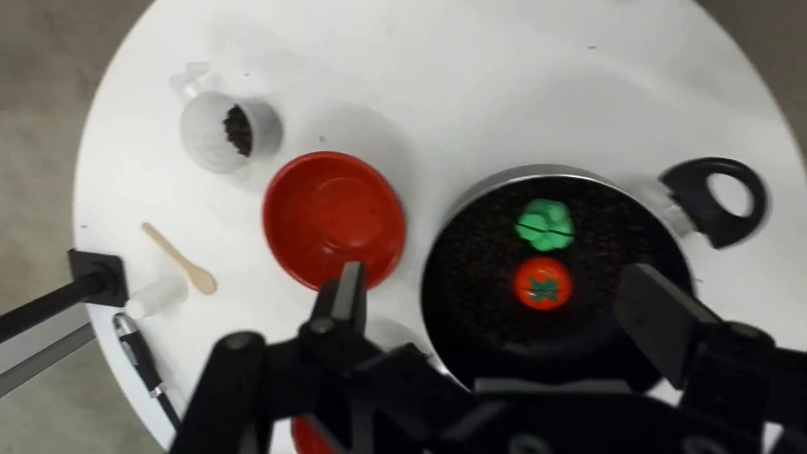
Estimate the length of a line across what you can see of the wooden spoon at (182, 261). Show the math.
True span ≈ 13.1 cm
Edges: (141, 225), (215, 291)
Span in pixels = √((215 - 141)² + (291 - 225)²) = 99 px
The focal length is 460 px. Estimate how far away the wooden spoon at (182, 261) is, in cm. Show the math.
Depth = focal length × true span / span in pixels = 460 × 13.1 / 99 = 60.9 cm
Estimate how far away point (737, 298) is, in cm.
49.1
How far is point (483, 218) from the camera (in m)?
0.510
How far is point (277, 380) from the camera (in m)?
0.108
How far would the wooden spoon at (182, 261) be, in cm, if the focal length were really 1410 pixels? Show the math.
Depth = focal length × true span / span in pixels = 1410 × 13.1 / 99 = 186.6 cm
